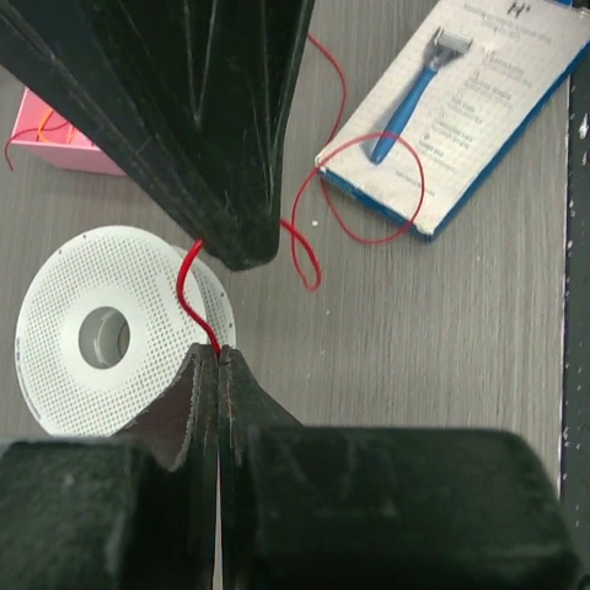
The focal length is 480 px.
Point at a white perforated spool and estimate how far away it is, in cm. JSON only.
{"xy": [116, 267], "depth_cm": 42.2}
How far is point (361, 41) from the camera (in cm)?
43.8
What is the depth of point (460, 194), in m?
0.36
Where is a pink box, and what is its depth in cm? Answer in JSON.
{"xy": [66, 148], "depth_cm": 45.7}
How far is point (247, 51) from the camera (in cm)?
9.1
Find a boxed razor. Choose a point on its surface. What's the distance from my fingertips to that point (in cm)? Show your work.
Where the fingertips would meet: pixel (216, 356), depth ≈ 14.9 cm
Boxed razor: pixel (473, 76), depth ≈ 36.4 cm
Ahead = object depth - fingertip depth = 36.4 - 14.9 = 21.5 cm
Right of the fingertips ≈ 19.1 cm
Down from the fingertips ≈ -18.6 cm
Distance = √(ahead² + right² + down²) = √(21.5² + 19.1² + (-18.6)²) = 34.2 cm
